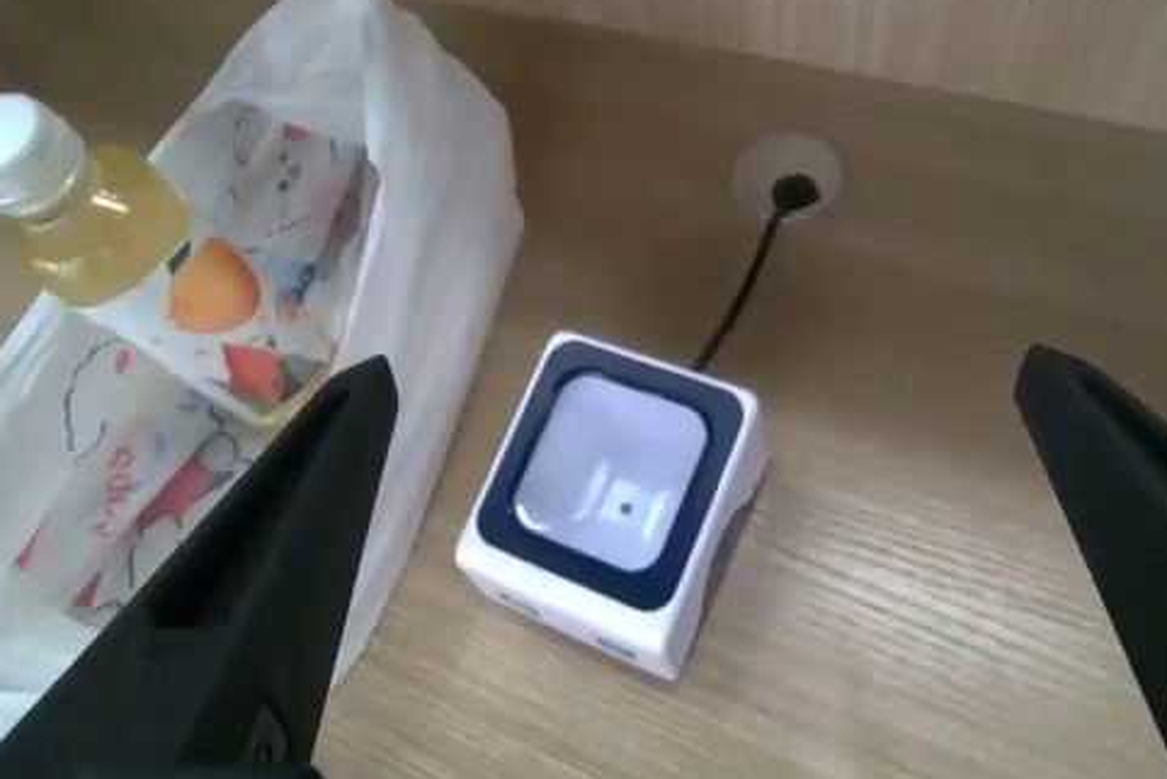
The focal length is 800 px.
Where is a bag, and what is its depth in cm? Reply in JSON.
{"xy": [44, 503], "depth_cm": 34.7}
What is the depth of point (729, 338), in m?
0.436
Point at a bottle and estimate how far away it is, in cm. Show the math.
Pixel: (124, 256)
Edge pixels: (81, 311), (183, 201)
Apparent size = √((183 − 81)² + (311 − 201)²) = 150 px
True size ≈ 5.9 cm
Depth = focal length × true size / apparent size = 800 × 5.9 / 150 = 31.5 cm
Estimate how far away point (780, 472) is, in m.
0.402
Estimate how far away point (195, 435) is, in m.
0.425
